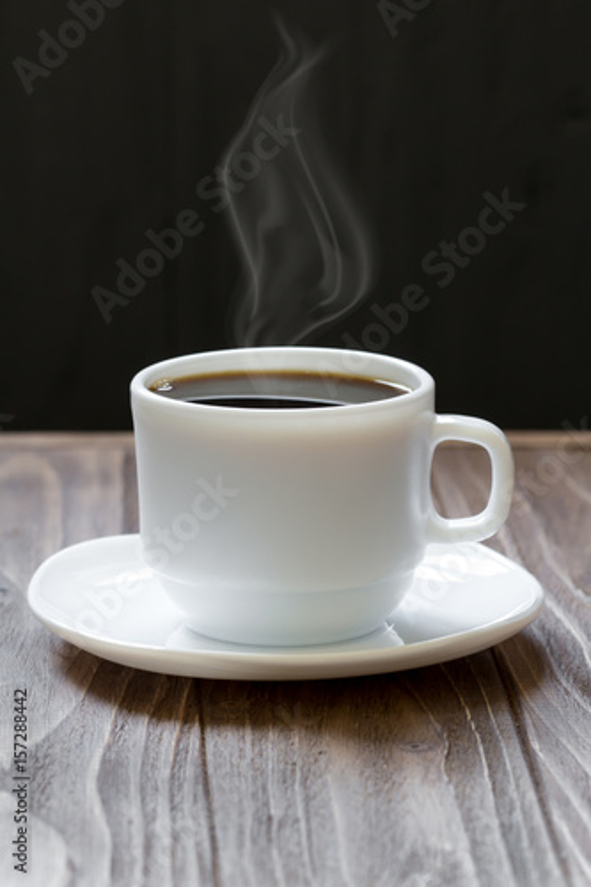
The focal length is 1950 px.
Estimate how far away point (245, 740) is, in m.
0.495
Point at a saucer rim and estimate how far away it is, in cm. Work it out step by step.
Position in the image: (286, 655)
Edges: (31, 609), (520, 630)
Apparent size = √((520 − 31)² + (630 − 609)²) = 489 px
Actual size ≈ 12.9 cm
Distance = focal length × actual size / apparent size = 1950 × 12.9 / 489 = 51.4 cm
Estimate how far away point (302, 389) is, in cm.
56.6
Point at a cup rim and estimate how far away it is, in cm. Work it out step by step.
Position in the image: (283, 364)
Edges: (133, 378), (432, 378)
Apparent size = 432 − 133 = 299 px
Actual size ≈ 8.6 cm
Distance = focal length × actual size / apparent size = 1950 × 8.6 / 299 = 56.1 cm
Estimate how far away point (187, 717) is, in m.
0.507
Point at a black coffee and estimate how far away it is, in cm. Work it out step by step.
Position in the image: (275, 389)
Edges: (149, 387), (409, 389)
Apparent size = √((409 − 149)² + (389 − 387)²) = 260 px
Actual size ≈ 7.5 cm
Distance = focal length × actual size / apparent size = 1950 × 7.5 / 260 = 56.2 cm
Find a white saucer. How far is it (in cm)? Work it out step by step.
Position in the image: (160, 639)
Edges: (36, 614), (533, 618)
Apparent size = √((533 − 36)² + (618 − 614)²) = 497 px
Actual size ≈ 14.2 cm
Distance = focal length × actual size / apparent size = 1950 × 14.2 / 497 = 55.7 cm
